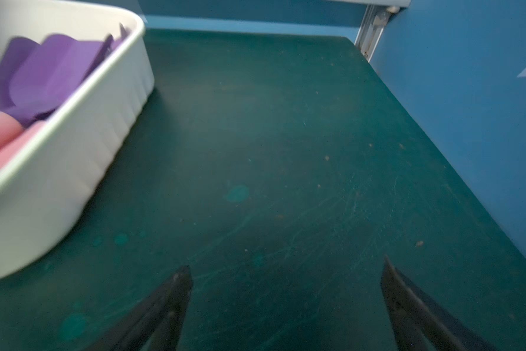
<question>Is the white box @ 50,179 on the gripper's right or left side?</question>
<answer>Left</answer>
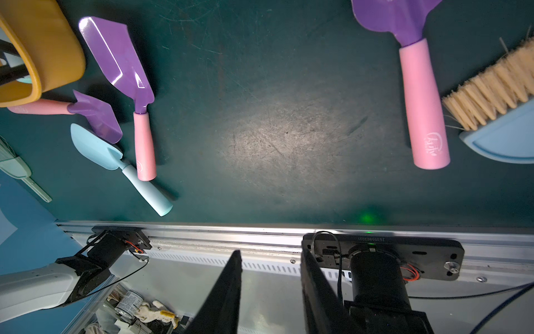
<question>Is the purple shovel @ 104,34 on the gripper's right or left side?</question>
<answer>Left</answer>
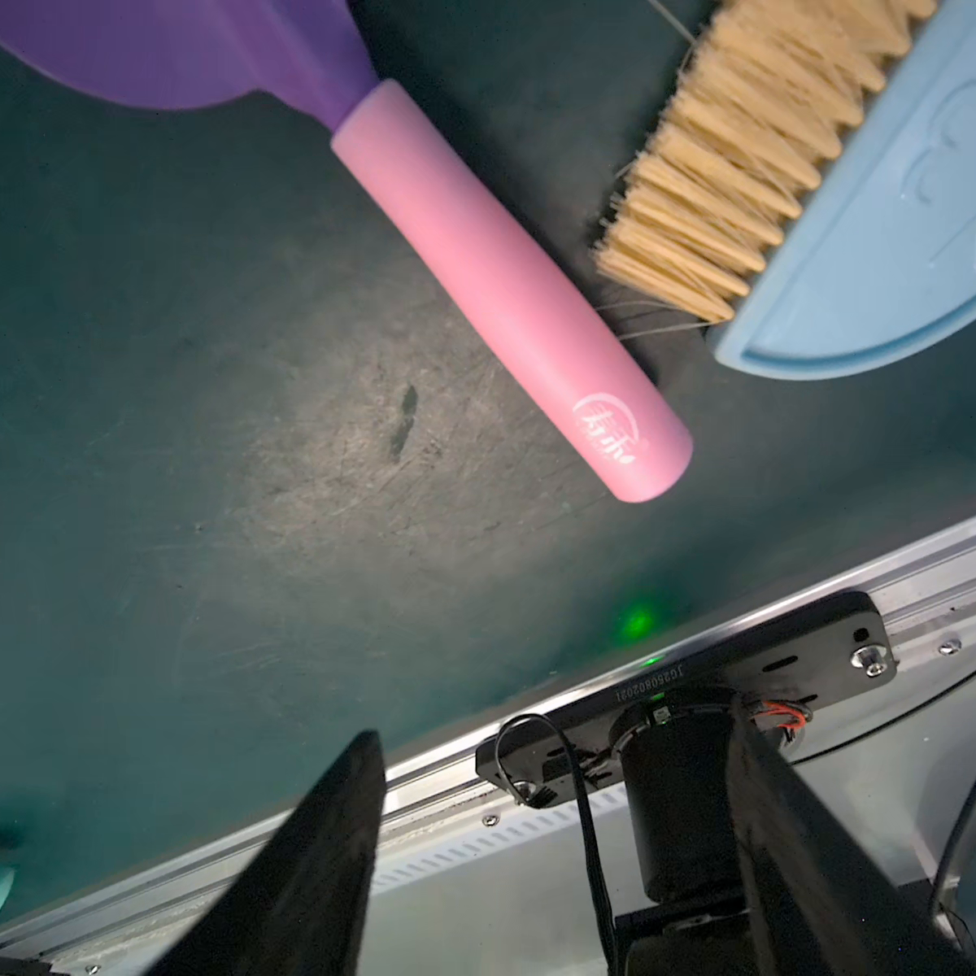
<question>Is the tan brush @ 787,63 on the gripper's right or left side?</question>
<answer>Right</answer>
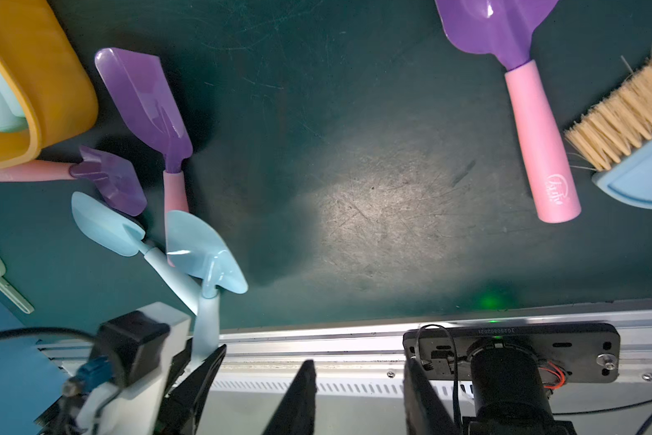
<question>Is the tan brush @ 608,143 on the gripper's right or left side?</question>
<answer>Right</answer>
